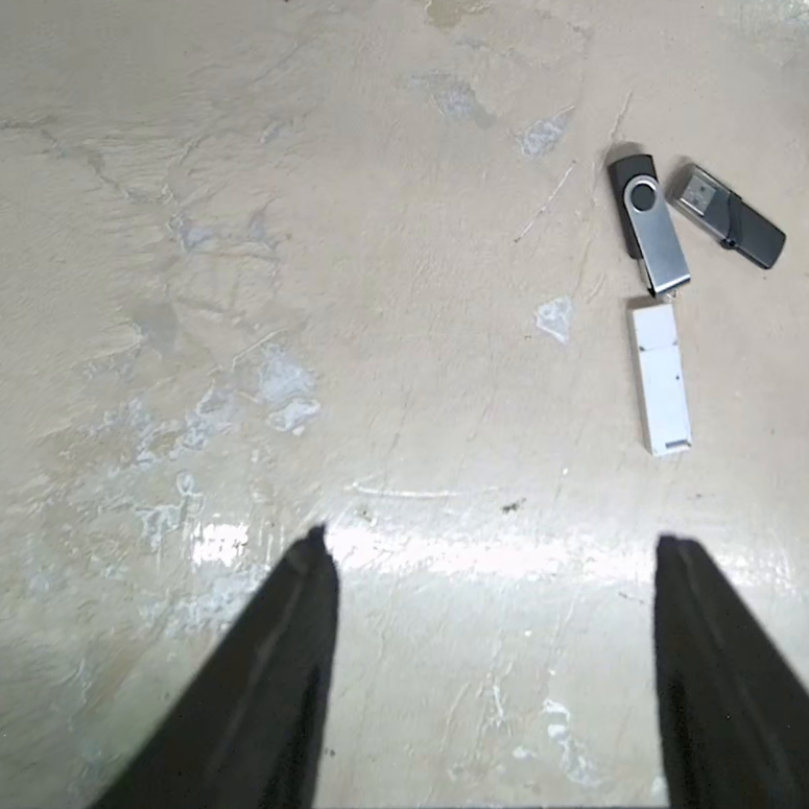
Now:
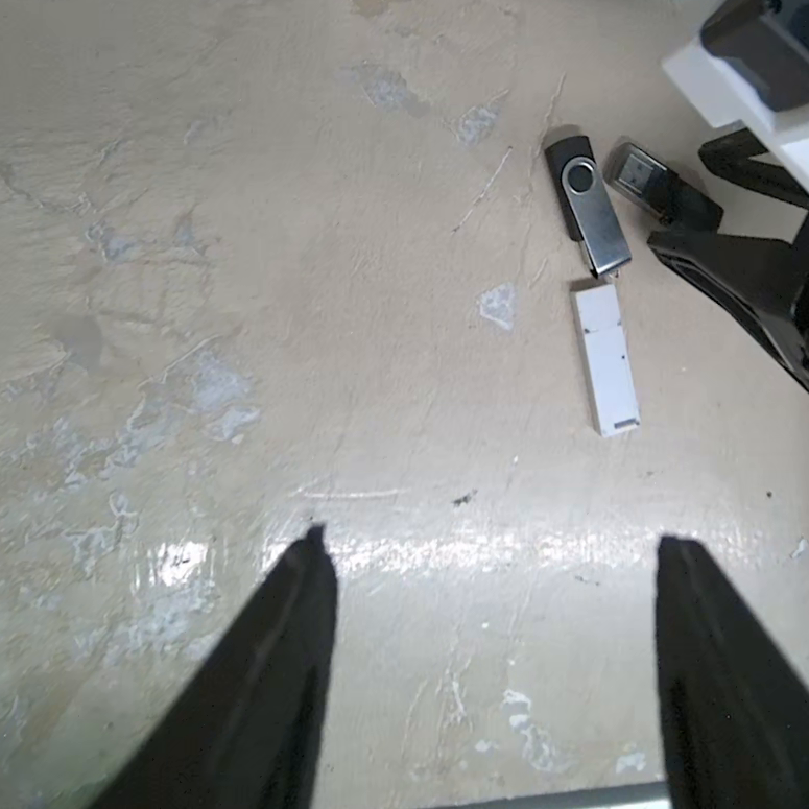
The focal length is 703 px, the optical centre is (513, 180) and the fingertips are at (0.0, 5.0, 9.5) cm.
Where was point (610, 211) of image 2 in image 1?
[670, 231]
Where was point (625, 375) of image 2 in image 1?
[679, 395]
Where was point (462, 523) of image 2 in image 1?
[510, 530]
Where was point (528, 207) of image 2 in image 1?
[589, 222]
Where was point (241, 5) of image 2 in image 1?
[321, 12]
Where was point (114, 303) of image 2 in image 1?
[189, 291]
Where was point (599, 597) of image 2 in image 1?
[642, 616]
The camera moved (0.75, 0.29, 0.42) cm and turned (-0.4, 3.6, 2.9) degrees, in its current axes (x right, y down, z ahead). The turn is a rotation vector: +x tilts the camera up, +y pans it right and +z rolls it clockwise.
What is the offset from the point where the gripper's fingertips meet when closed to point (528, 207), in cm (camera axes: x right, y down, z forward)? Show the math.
Same point in image 1: (589, 222)
Lens distortion: small
Without the rotation = (589, 222) rotated by (0.4, -3.6, -2.9) degrees = (546, 214)
Disparity in x = 546 − 528 = 18 px
Pixels from centre = 546 − 513 = 33 px
Depth = (focal length × move right − pixels from centre × move ahead) / disparity = (703 × 0.75 − 33 × 0.42) / 18 = (527.25 − 13.86) / 18 = 513.39 / 18 = 28.5 cm
Right of the camera = (x − centre x) × depth / focal length = (528 − 513) × 28.5 / 703 = 0.6 cm
Down from the camera = (y − centre y) × depth / focal length = (207 − 180) × 28.5 / 703 = 1.1 cm
From the fingertips = (right, down, depth) − fingertips = (0.6, 1.1, 28.5) − (0.0, 5.0, 9.5) = (0.6, -3.9, 19.0) cm
Would closing now pinch that exact spot? no
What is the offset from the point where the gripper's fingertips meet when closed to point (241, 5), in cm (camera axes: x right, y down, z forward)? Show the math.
Same point in image 1: (321, 12)
Lens distortion: small
Without the rotation = (321, 12) rotated by (0.4, -3.6, -2.9) degrees = (264, 15)
Disparity in x = 264 − 241 = 23 px
Pixels from centre = 264 − 513 = -249 px
Depth = (focal length × move right − pixels from centre × move ahead) / disparity = (703 × 0.75 − (-249) × 0.42) / 23 = (527.25 − (-104.58)) / 23 = 631.83 / 23 = 27.5 cm
Right of the camera ≈ -10.6 cm
Down from the camera ≈ -6.4 cm
From the fingertips = (right, down, depth) − fingertips = (-10.6, -6.4, 27.5) − (0.0, 5.0, 9.5) = (-10.6, -11.4, 18.0) cm
Would closing now pinch that exact spot? no
